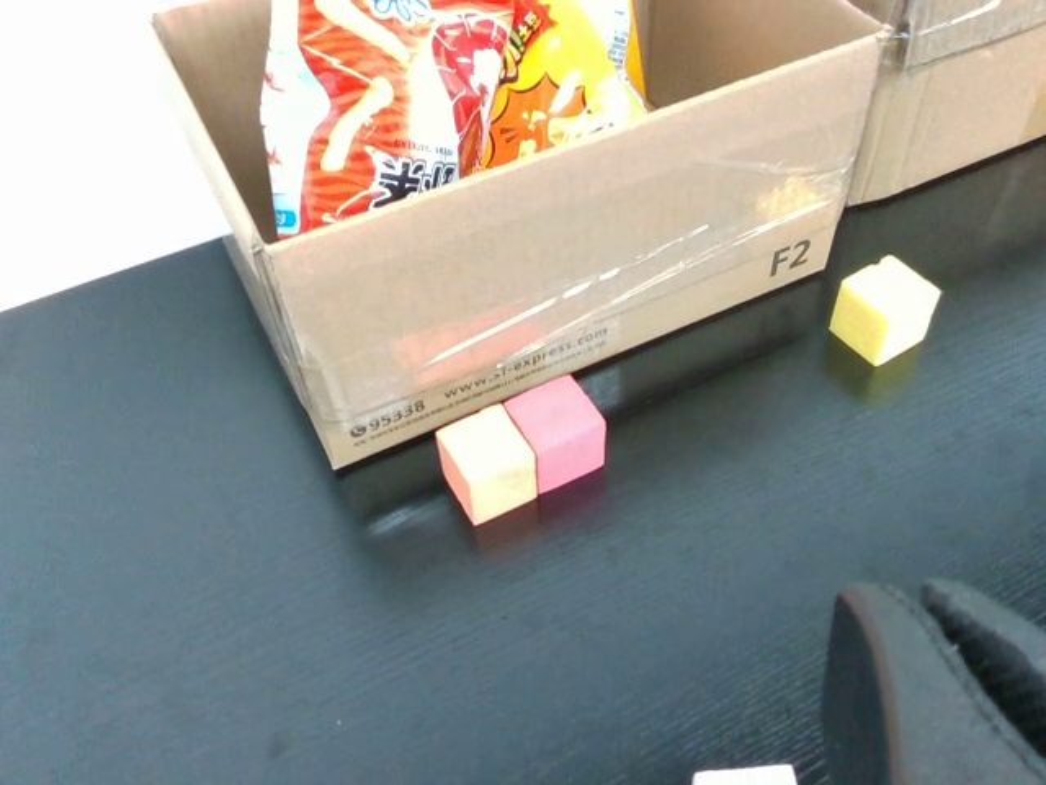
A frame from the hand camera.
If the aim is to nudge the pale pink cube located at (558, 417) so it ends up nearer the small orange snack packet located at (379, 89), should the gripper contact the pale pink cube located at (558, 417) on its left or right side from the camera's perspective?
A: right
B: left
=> A
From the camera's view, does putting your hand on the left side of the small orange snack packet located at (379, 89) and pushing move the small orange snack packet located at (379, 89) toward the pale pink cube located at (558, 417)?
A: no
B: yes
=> B
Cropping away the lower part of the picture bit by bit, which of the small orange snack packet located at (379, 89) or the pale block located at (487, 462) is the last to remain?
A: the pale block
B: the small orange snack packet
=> B
